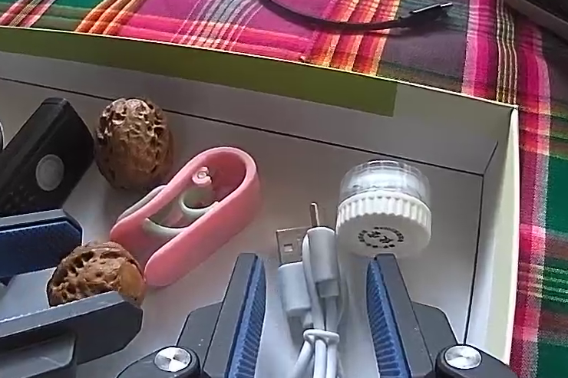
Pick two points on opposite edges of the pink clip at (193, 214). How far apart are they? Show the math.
True size ~ 2.5 cm
Edge pixels: (169, 182), (219, 248)
Size in pixels = sqrt((219 - 169)**2 + (248 - 182)**2) = 83 px
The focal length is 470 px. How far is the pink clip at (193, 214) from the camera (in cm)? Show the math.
Distance from the camera = focal length * true size / size in pixels = 470 * 2.5 / 83 = 14.2 cm
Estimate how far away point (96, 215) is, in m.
0.152
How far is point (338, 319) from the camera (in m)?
0.124
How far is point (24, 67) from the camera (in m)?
0.187
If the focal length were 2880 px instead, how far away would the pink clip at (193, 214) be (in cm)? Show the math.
Distance from the camera = focal length * true size / size in pixels = 2880 * 2.5 / 83 = 86.7 cm
